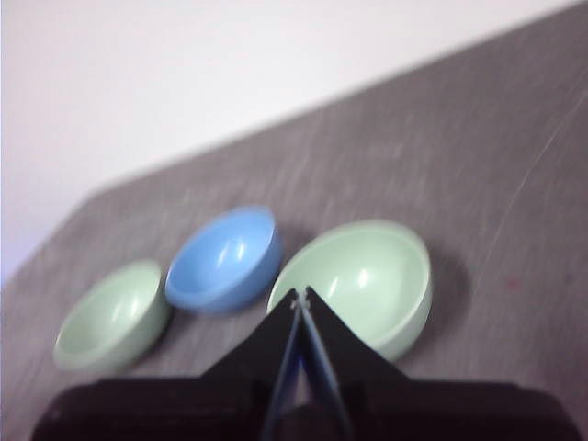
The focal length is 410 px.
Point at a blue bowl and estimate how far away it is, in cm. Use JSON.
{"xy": [226, 259], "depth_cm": 50.9}
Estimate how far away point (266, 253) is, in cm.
41.6
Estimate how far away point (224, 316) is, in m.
0.455
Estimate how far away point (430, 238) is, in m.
0.393
